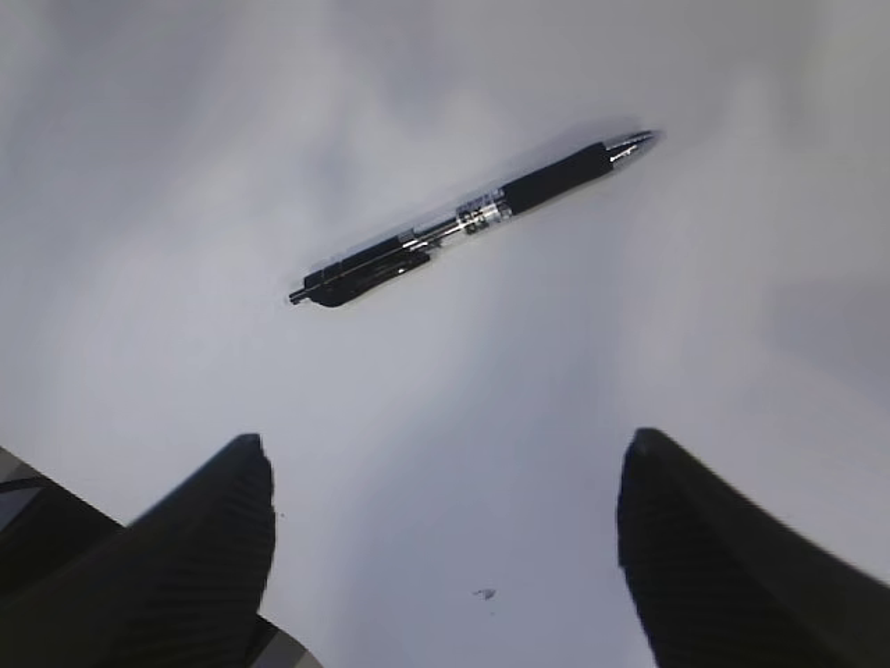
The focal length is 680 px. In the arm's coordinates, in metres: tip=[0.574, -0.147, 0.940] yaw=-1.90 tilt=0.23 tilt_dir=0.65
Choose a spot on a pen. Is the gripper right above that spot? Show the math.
Pen: pixel (406, 251)
Where the gripper would land: (506, 263)
Error right in the image ≈ -0.036 m
Error up in the image ≈ 0.004 m
Image right, in the arm's axes = (cos(yaw), sin(yaw)) = (cos(-1.90), sin(-1.90)) = (-0.323, -0.946)
Image up, in the arm's axes = (-sin(yaw), cos(yaw)) = (0.946, -0.323)
Move = error right × image right + error up × image up = -0.036 × (-0.323, -0.946) + 0.004 × (0.946, -0.323) = (0.015, 0.033) m
New position = tip + move = (0.574, -0.147) + (0.015, 0.033) = (0.589, -0.114) m
Length of the move = √(0.015² + 0.033²) = 0.036 m
Lined up (within 0.02 m)? 0.036 ≥ 0.02, so no
